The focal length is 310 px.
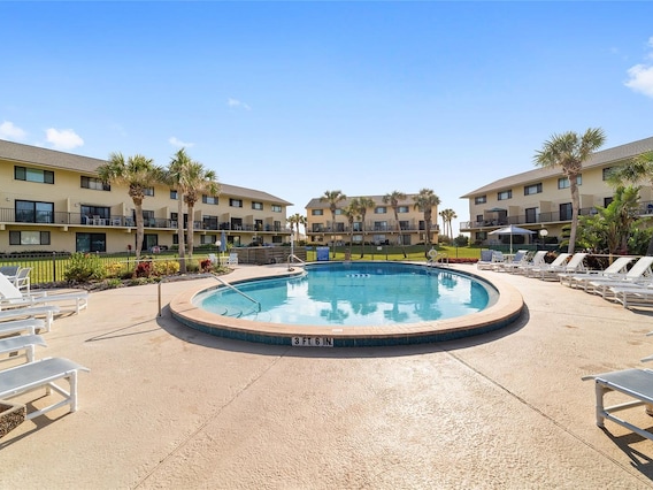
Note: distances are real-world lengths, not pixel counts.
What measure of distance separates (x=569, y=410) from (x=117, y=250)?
119 ft

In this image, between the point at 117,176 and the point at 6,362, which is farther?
the point at 117,176

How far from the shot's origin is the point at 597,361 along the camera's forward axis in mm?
4482

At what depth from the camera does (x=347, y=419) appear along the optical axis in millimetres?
3097

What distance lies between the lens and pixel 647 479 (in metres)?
2.27

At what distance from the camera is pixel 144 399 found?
11.6 feet

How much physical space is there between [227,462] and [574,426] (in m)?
3.14

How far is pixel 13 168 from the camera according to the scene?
2472cm

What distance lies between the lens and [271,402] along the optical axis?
346 cm

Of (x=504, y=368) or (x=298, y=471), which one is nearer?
(x=298, y=471)

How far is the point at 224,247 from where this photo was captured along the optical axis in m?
21.4

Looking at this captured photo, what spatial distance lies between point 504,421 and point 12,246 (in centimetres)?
3456

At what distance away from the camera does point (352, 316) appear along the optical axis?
9.24 m

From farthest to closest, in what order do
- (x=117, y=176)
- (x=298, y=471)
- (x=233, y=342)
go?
(x=117, y=176)
(x=233, y=342)
(x=298, y=471)

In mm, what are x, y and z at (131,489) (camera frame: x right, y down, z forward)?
(-1398, 1753, 2240)

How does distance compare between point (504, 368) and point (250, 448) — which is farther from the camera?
point (504, 368)

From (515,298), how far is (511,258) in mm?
12634

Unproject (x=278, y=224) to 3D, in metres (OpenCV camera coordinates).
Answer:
(-7.29, -3.03, 47.59)

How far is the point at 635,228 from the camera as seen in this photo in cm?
1632

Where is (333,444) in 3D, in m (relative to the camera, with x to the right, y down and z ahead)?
(0.06, 1.73, 2.70)

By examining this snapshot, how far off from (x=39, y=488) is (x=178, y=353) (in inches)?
110

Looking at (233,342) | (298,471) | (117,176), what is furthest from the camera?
(117,176)

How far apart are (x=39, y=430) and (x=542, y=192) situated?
41910 millimetres
